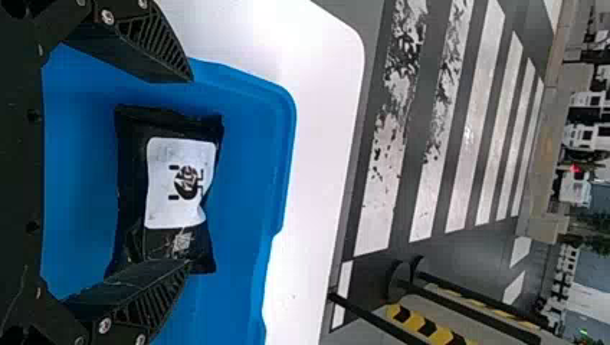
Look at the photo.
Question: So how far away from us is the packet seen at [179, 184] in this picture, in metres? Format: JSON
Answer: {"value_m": 0.235}

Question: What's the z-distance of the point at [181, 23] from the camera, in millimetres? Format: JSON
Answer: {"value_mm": 247}

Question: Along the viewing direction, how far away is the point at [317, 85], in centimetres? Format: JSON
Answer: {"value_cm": 36.6}

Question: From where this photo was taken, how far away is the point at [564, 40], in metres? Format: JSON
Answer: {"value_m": 4.996}

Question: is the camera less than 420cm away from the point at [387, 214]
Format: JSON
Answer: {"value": true}

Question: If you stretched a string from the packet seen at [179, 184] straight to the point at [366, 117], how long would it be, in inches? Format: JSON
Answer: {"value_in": 62.9}

